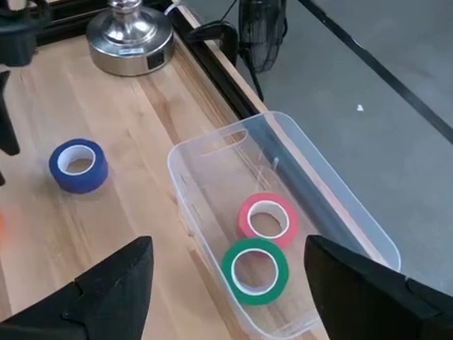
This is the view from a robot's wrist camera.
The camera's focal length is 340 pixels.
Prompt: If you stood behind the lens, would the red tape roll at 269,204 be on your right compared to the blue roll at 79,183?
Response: Yes.

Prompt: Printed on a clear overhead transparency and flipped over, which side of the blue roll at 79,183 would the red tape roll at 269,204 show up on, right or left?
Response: Left.

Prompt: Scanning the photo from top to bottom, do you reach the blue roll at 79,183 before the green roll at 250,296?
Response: Yes.

